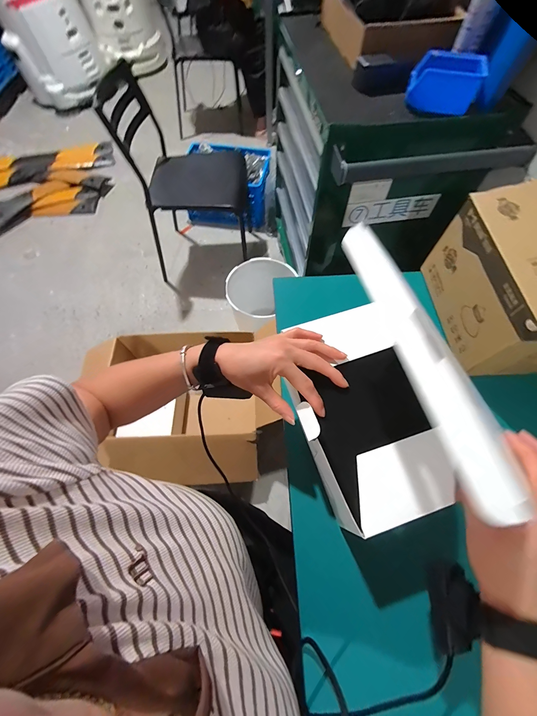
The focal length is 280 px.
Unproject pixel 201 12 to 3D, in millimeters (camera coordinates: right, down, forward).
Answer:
(-352, -1813, 1485)

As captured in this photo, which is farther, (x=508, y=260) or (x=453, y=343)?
(x=453, y=343)

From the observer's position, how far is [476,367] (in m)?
0.471

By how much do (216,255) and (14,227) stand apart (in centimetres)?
133.1

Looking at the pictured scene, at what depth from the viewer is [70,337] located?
1.583 meters

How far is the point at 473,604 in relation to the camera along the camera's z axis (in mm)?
260

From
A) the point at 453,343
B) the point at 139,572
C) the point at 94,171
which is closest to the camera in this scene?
the point at 139,572

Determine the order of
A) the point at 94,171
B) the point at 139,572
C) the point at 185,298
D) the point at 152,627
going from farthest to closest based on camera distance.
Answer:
the point at 94,171
the point at 185,298
the point at 139,572
the point at 152,627

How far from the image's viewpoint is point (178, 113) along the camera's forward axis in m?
1.963

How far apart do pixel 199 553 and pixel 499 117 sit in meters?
0.984

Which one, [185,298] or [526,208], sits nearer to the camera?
[526,208]

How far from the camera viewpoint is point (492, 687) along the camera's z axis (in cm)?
22.7

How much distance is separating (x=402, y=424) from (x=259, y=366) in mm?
182

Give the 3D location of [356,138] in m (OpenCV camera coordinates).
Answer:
(0.197, -0.492, 0.635)

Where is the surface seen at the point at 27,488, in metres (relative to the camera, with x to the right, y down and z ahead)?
(-0.159, 0.086, 0.187)

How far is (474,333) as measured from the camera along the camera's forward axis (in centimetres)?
46.3

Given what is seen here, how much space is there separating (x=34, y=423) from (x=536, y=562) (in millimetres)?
440

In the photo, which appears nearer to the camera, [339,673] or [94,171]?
[339,673]

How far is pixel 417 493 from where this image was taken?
311 millimetres

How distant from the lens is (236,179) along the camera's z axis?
1277 mm

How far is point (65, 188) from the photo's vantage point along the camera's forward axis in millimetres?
1800

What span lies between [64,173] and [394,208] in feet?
7.020

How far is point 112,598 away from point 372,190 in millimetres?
884
